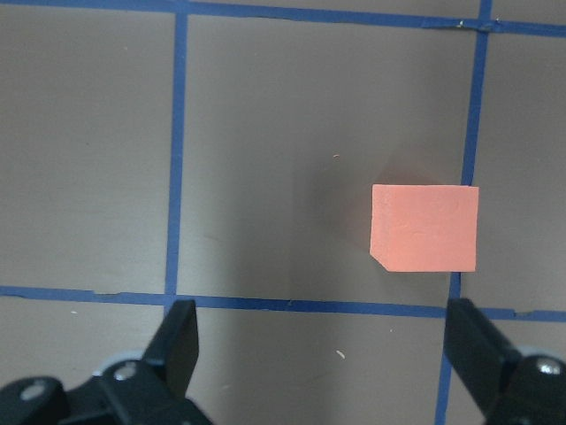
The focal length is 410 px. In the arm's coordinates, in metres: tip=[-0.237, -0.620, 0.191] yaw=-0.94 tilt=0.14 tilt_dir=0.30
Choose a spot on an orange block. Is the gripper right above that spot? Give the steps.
Orange block: pixel (423, 225)
Going straight down, the gripper lands at: (299, 240)
Offset right in the picture ≈ 0.084 m
Offset up in the picture ≈ 0.018 m
Picture right, in the arm's axes = (cos(yaw), sin(yaw)) = (cos(-0.94), sin(-0.94)) = (0.590, -0.808)
Picture up, in the arm's axes = (-sin(yaw), cos(yaw)) = (0.808, 0.590)
Move = offset right × picture right + offset up × picture up = 0.084 × (0.590, -0.808) + 0.018 × (0.808, 0.590) = (0.064, -0.057) m
New position = tip + move = (-0.237, -0.620) + (0.064, -0.057) = (-0.173, -0.677) m
Length of the move = √(0.064² + (-0.057)²) = 0.086 m
Lined up (within 0.02 m)? 0.086 ≥ 0.02, so no
